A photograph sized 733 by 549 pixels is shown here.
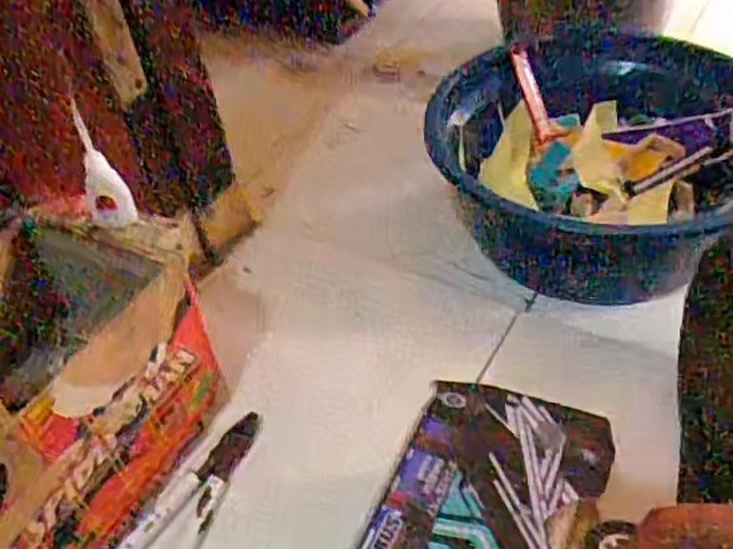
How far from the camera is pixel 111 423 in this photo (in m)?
0.539

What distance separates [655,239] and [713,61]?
0.843 feet

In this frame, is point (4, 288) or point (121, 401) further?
point (4, 288)

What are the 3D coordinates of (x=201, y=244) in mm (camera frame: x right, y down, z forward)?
(-168, -31, 764)

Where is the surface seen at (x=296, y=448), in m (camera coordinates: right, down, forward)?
(-0.059, 0.147, 0.633)

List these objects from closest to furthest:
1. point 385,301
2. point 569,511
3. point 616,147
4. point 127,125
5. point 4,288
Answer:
point 569,511 < point 4,288 < point 127,125 < point 385,301 < point 616,147

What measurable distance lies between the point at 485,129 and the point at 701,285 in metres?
0.319

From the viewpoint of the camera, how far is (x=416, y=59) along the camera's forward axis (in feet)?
3.473

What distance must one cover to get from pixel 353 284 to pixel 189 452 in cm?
23.5

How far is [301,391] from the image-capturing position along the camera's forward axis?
2.192ft

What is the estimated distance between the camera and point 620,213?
28.42 inches

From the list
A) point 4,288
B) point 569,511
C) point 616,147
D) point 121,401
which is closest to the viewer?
point 569,511

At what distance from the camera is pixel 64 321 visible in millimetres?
610

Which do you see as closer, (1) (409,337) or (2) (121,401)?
(2) (121,401)

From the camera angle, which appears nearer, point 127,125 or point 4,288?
point 4,288

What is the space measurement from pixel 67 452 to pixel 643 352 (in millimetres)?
485

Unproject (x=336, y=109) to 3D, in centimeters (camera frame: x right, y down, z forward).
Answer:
(-3.8, -20.7, 94.6)

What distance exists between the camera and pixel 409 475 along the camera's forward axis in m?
0.489

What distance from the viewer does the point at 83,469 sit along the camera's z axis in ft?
1.721

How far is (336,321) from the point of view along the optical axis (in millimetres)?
729

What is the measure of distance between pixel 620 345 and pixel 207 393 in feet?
1.211

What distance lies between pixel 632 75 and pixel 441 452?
52.0 cm

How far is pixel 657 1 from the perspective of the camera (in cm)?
104.6
